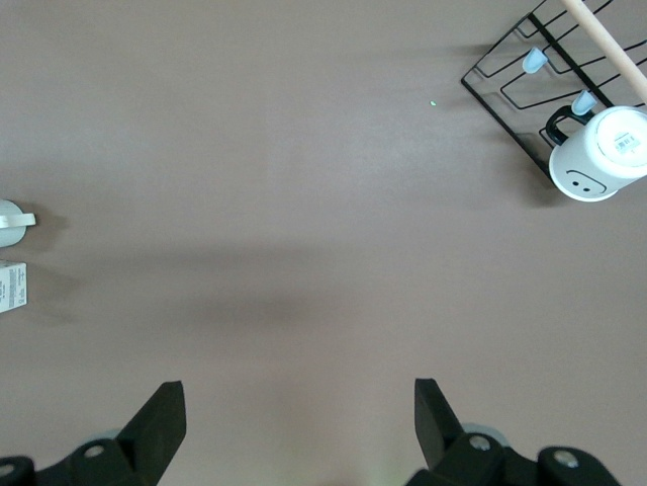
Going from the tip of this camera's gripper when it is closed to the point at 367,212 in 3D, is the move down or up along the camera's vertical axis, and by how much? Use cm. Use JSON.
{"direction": "up", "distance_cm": 11.1}

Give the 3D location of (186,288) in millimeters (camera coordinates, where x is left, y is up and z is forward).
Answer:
(231, -72, 648)

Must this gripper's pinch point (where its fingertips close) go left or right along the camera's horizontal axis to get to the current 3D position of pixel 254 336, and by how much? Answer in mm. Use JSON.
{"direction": "left", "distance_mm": 109}

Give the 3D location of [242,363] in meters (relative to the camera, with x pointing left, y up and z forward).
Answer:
(0.142, -0.202, 0.663)

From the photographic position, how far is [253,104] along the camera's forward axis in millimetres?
599

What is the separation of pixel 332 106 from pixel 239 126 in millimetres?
146

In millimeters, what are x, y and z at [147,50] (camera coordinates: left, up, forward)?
(274, 297, 593)

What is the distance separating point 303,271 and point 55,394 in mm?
498

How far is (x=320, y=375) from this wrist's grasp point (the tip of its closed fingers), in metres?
0.522

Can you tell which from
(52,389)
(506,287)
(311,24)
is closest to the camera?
(311,24)

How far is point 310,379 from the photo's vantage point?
0.662 m

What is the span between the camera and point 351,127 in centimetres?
59.8

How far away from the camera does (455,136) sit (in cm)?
59.5

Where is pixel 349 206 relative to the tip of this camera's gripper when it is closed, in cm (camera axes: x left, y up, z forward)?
(-4.7, 12.0, 45.3)

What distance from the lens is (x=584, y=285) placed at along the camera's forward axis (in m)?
0.619

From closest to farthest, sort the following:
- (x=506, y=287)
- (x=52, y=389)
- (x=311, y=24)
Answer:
(x=311, y=24) < (x=506, y=287) < (x=52, y=389)

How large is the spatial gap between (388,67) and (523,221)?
0.315 m

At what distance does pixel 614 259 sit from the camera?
24.06 inches

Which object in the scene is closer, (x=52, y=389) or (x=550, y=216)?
(x=550, y=216)

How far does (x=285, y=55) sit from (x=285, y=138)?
122mm

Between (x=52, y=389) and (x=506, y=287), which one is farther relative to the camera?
(x=52, y=389)

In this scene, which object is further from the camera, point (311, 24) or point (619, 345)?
point (619, 345)

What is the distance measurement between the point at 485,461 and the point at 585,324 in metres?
0.658

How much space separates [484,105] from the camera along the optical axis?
58.6cm

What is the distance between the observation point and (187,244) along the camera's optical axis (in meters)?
0.636

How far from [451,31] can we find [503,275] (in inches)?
14.96

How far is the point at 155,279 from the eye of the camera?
0.648 meters
